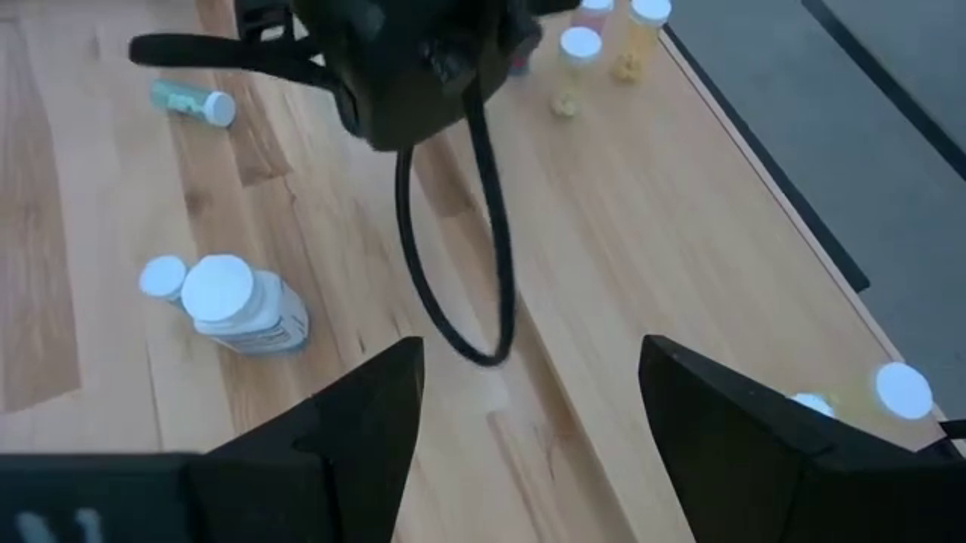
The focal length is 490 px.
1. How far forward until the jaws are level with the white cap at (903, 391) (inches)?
4.3
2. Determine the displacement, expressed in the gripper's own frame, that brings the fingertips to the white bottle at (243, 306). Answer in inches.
5.7 left, 2.1 down and 5.7 forward
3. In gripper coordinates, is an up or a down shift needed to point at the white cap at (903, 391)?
down
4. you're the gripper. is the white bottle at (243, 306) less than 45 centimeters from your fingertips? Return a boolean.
true
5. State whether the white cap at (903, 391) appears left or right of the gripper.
right
